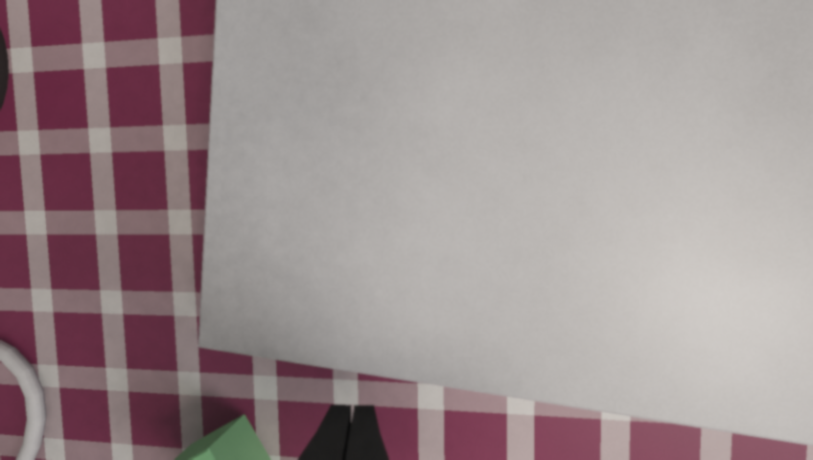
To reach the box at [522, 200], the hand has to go right.
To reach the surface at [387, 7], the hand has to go right.
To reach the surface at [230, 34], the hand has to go left.
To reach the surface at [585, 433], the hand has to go right.
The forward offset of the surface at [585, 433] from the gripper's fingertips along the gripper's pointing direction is seven millimetres.
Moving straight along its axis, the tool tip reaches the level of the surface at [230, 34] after twenty-one millimetres.
